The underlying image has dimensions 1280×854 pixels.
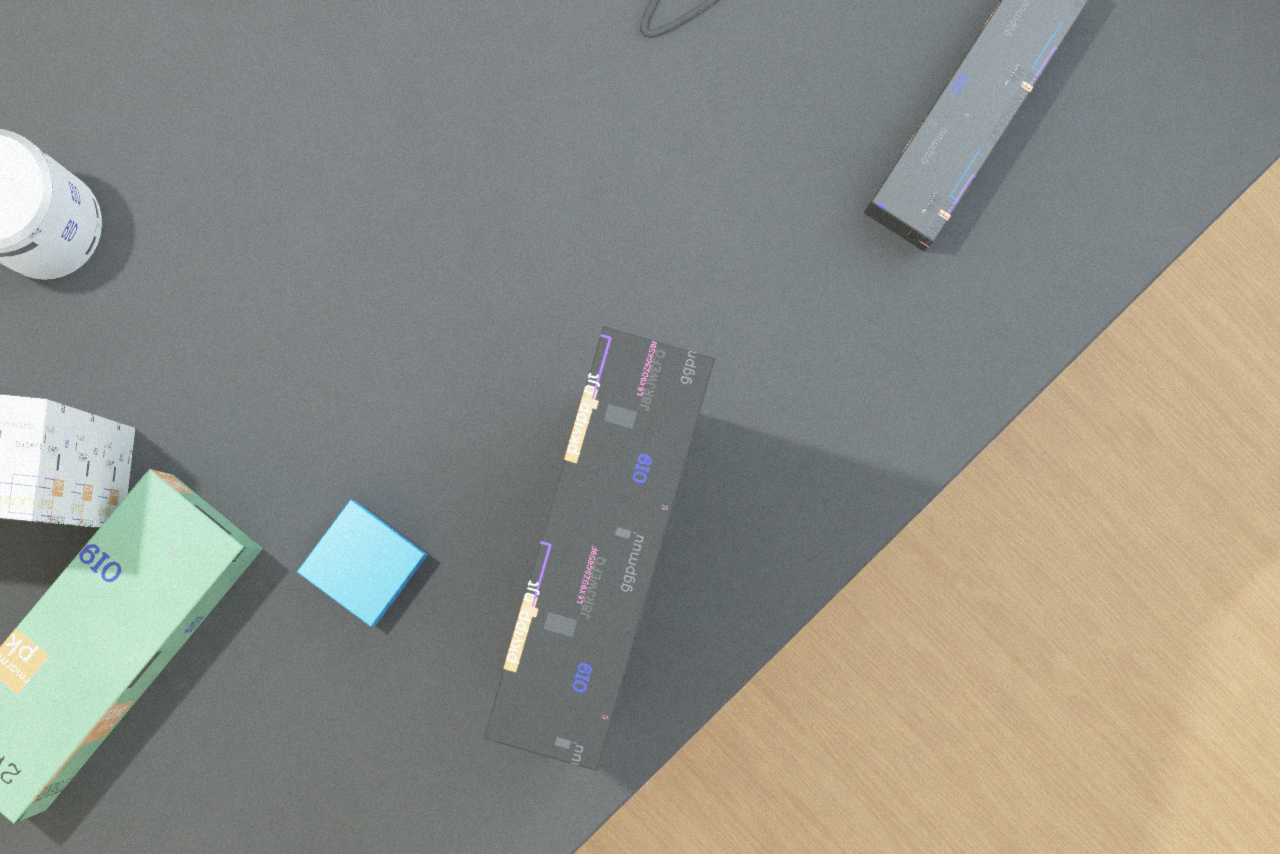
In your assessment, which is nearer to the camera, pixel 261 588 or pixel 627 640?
pixel 627 640

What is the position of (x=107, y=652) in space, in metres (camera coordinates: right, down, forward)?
(-0.295, 0.125, 1.165)

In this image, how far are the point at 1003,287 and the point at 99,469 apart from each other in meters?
0.536

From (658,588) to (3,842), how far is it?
40.9 cm

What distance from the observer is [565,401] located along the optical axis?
4.100 feet

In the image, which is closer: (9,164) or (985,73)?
(9,164)

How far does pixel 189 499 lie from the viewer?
1.185 metres

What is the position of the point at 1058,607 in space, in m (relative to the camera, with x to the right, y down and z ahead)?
(0.377, 0.163, 1.897)

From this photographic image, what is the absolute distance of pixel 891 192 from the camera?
1.225 metres

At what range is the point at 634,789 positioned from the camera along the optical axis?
1.234m

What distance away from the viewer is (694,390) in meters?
0.955

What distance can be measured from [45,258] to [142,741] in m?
0.286

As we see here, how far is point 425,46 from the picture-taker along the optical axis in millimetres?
1263

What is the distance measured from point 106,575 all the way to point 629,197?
375 millimetres

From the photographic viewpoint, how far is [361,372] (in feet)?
4.097

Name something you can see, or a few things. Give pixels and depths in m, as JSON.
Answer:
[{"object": "box", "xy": [599, 549], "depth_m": 0.949}]

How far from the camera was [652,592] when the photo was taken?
4.077 feet

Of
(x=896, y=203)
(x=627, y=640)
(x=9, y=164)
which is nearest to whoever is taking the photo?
(x=627, y=640)
